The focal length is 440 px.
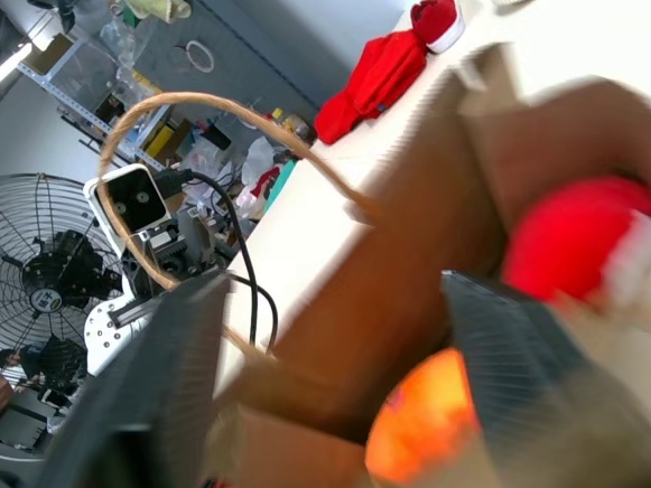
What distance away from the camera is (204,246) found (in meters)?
0.302

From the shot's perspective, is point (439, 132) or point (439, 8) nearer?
point (439, 132)

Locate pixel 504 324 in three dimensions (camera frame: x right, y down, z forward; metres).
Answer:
(0.032, 0.014, 0.080)

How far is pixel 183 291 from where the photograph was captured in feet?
0.292

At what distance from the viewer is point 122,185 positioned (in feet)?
0.978

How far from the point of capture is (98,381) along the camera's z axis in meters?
0.066

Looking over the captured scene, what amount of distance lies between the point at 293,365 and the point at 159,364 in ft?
0.512

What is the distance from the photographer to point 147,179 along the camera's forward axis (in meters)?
0.306

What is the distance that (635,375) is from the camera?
0.580 ft

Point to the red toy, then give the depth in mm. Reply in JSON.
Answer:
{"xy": [577, 237], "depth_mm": 189}

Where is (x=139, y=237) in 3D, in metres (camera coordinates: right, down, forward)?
(-0.122, -0.004, 0.285)

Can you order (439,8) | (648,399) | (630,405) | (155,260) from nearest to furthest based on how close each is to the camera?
(630,405) < (648,399) < (155,260) < (439,8)

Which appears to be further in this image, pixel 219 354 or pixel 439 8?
pixel 439 8

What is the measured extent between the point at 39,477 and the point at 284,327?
0.511 ft

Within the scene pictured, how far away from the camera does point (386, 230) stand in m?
0.225

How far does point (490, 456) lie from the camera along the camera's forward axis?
3.18 inches

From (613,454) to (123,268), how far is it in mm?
291

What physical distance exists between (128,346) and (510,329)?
6.4 cm
